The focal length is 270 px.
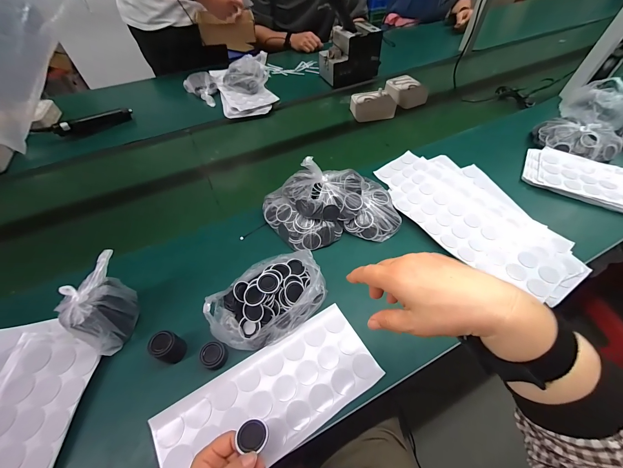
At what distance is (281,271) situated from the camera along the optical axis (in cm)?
48.6

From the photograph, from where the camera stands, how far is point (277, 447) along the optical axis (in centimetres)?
36.8

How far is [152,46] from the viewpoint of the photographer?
1.103 m

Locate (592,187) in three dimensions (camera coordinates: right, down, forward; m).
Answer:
(0.686, -0.113, 0.650)

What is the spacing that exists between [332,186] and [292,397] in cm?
37.7

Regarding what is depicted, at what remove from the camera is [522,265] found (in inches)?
20.66

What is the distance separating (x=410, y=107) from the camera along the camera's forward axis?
0.901m

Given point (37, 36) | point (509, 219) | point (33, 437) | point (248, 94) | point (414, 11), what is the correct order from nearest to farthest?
1. point (37, 36)
2. point (33, 437)
3. point (509, 219)
4. point (248, 94)
5. point (414, 11)

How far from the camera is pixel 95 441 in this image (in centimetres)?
37.9

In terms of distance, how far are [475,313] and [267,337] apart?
0.331 metres

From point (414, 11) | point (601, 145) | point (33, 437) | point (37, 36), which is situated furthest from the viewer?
point (414, 11)

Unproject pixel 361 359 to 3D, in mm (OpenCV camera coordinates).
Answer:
(81, 205, 434)

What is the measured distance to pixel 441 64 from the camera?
100.6 centimetres

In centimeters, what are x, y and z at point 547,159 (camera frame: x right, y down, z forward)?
(60.4, -19.0, 68.1)

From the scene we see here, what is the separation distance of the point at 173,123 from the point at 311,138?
32.34 inches

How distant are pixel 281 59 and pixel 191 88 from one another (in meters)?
0.471

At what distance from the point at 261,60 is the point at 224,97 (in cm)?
17.2

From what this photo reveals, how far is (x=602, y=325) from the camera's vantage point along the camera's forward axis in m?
1.041

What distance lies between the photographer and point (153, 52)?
3.652 ft

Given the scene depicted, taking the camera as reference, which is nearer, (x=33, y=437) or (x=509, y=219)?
(x=33, y=437)

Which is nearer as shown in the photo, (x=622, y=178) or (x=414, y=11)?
(x=622, y=178)

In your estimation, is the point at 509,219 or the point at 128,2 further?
the point at 128,2

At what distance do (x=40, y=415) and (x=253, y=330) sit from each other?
1.054 feet
